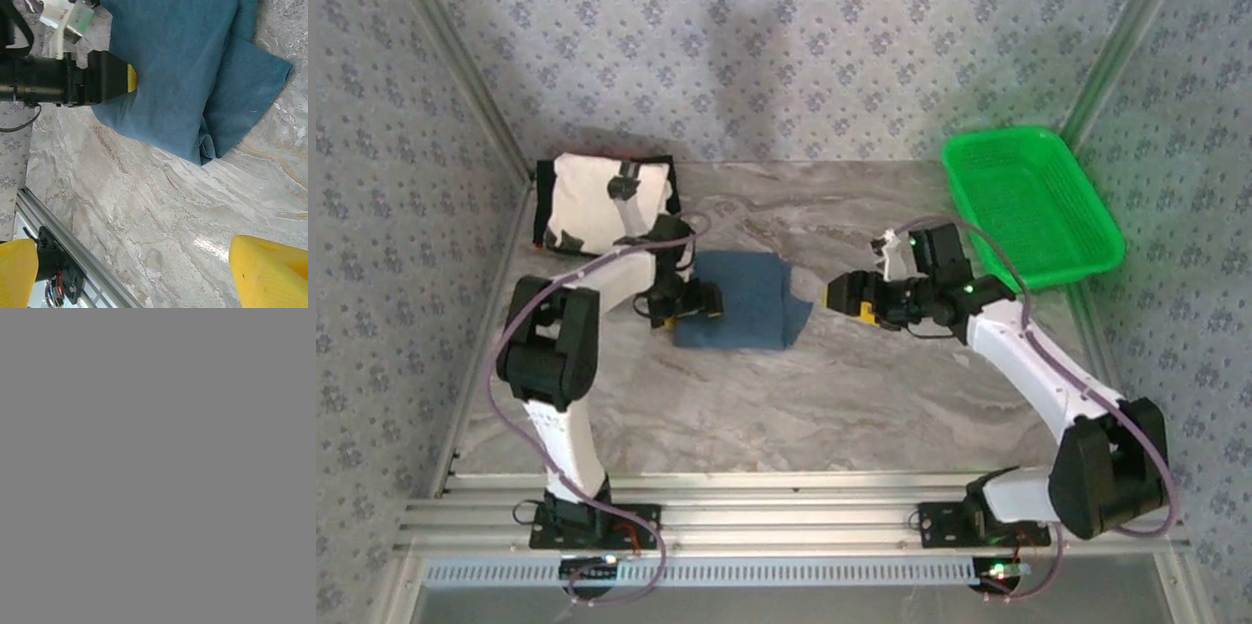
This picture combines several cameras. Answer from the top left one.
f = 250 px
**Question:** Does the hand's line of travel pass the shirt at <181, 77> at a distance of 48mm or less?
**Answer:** no

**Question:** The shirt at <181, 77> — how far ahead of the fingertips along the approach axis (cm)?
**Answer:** ~20.7cm

